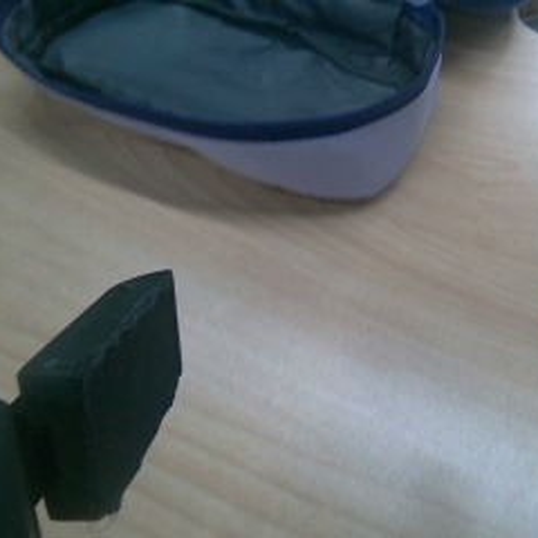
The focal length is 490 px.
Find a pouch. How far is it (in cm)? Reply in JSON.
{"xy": [288, 84], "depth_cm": 24.9}
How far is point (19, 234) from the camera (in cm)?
21.4
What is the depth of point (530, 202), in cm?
21.1
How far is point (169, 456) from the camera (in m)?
0.161
